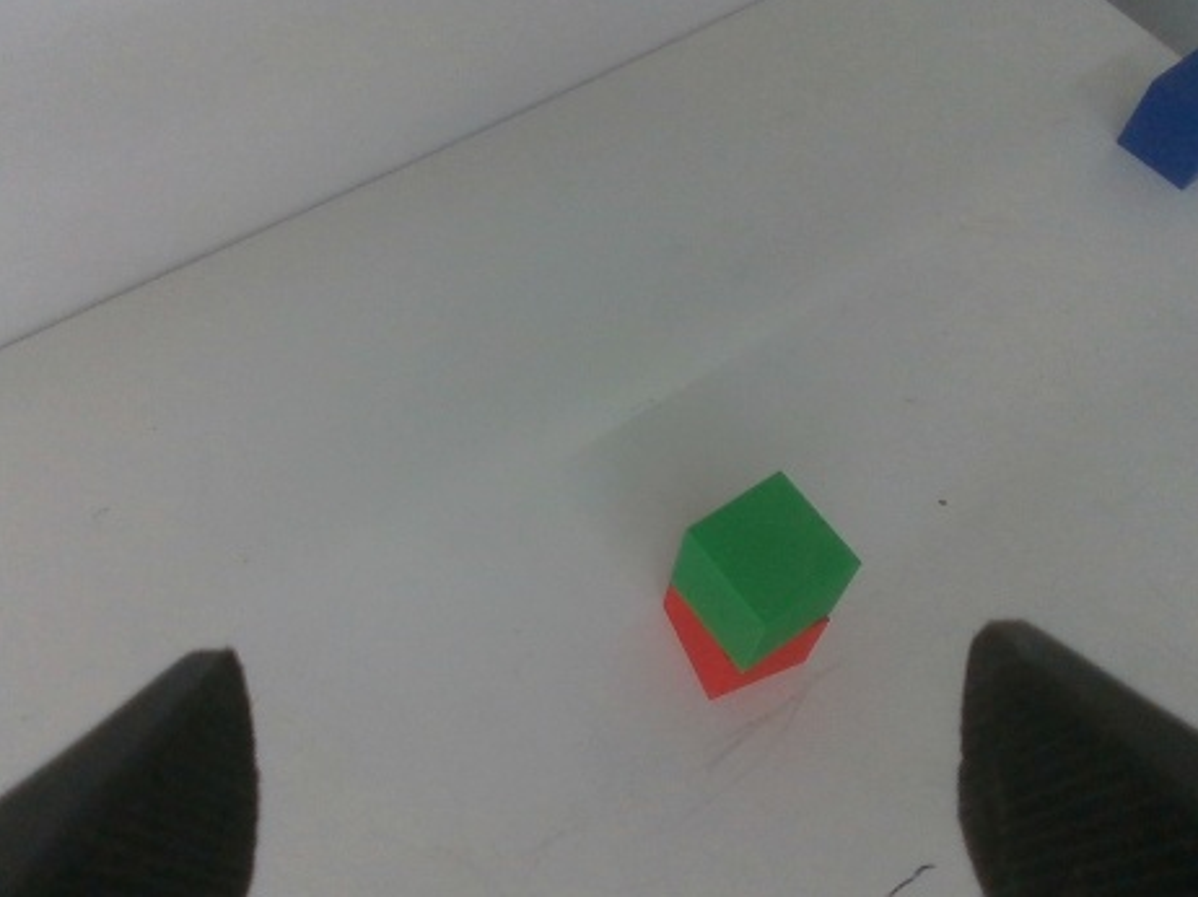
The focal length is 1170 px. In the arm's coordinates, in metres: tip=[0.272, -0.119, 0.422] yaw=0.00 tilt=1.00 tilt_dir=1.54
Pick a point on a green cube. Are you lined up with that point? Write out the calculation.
Green cube: pixel (768, 553)
Spot straight below the gripper: below the image
Gap right in the image ≈ 0.077 m
Gap up in the image ≈ 0.180 m
Image right, in the arm's axes = (cos(yaw), sin(yaw)) = (cos(0.00), sin(0.00)) = (1.000, 0.000)
Image up, in the arm's axes = (-sin(yaw), cos(yaw)) = (0.000, 1.000)
Move = gap right × image right + gap up × image up = 0.077 × (1.000, 0.000) + 0.180 × (0.000, 1.000) = (0.077, 0.180) m
Goal = tip + move = (0.272, -0.119) + (0.077, 0.180) = (0.349, 0.061) m
Length of the move = √(0.077² + 0.180²) = 0.196 m
Lined up (within 0.02 m)? 0.196 ≥ 0.02, so no
